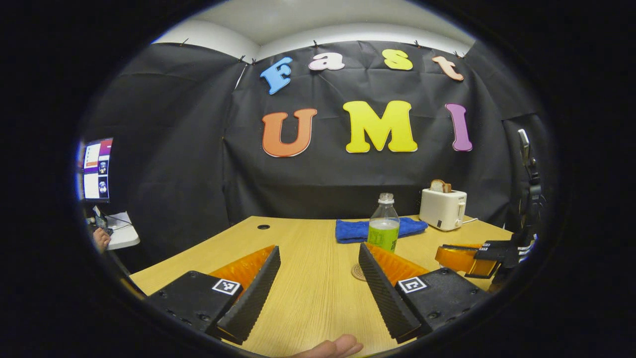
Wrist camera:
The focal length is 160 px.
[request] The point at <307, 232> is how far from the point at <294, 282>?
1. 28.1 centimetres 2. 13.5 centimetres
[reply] 1
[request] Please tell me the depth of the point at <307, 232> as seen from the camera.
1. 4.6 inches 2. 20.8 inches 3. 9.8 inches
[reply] 2
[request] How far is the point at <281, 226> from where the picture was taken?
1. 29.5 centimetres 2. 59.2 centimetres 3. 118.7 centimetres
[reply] 2
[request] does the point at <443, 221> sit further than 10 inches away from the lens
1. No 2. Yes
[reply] 2
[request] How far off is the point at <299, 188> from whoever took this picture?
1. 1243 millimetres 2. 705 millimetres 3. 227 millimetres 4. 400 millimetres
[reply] 2
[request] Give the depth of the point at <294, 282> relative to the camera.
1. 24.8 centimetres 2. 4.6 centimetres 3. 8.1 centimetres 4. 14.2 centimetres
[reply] 1
